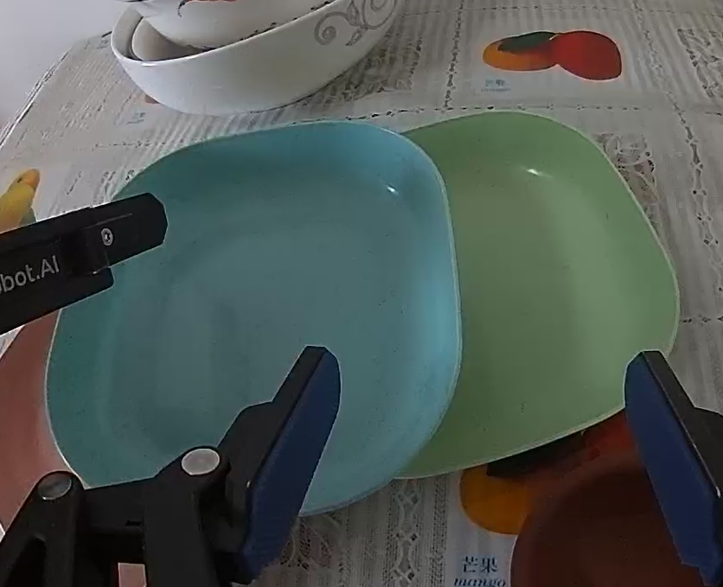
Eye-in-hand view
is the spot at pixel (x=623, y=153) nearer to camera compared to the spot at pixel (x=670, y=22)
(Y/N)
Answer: Y
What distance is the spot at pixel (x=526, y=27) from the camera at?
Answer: 11.8 inches
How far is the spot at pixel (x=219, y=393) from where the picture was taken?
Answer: 7.2 inches
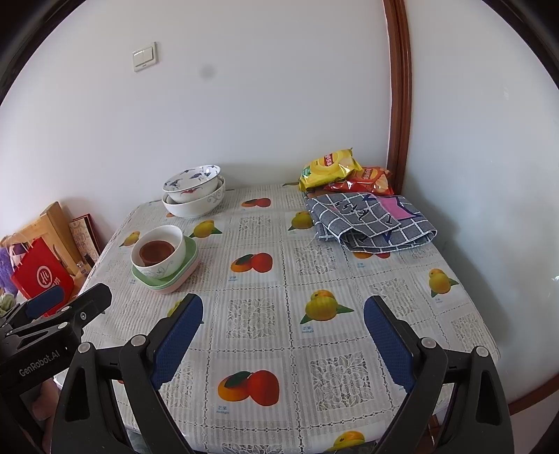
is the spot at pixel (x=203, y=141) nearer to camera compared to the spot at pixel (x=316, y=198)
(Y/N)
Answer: N
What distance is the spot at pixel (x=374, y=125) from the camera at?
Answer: 24.8 inches
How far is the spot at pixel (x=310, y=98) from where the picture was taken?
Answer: 22.3 inches
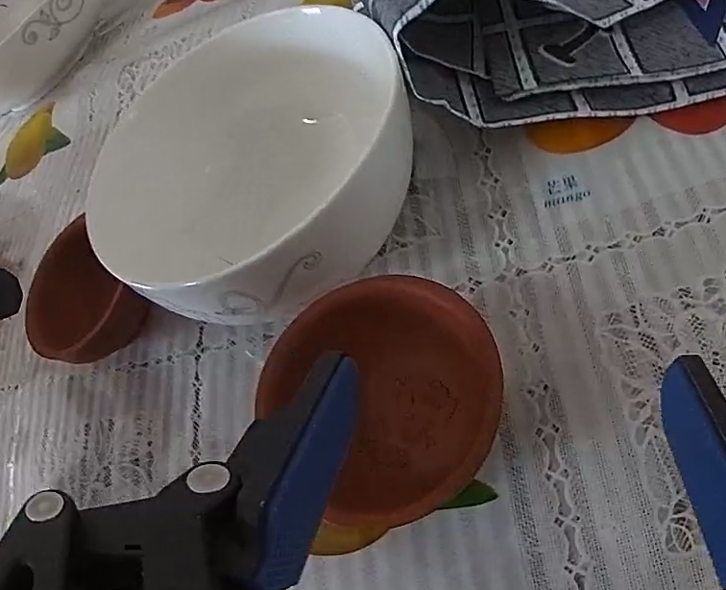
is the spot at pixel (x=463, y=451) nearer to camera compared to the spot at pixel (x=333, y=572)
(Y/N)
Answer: Y
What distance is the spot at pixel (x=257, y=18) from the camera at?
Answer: 8.6 inches
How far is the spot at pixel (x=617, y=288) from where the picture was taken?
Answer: 6.7 inches
